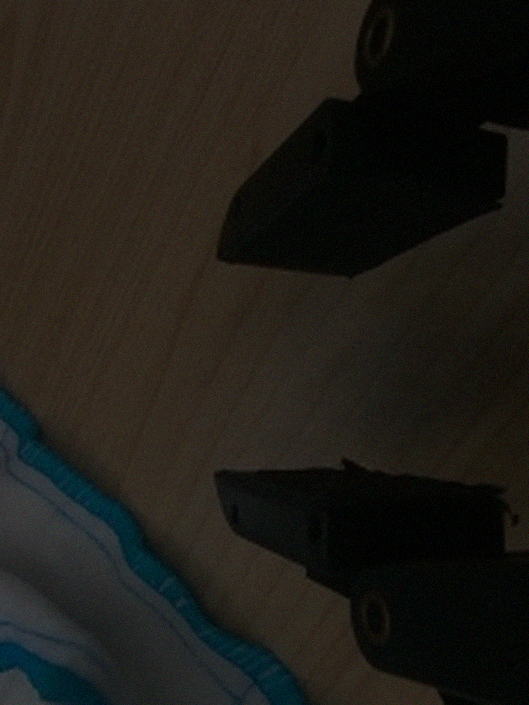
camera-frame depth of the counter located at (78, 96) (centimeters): 17
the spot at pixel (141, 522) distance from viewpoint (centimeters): 15
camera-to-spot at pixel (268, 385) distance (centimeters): 13
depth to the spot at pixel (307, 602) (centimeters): 12
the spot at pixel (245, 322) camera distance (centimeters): 14
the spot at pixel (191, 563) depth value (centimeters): 14
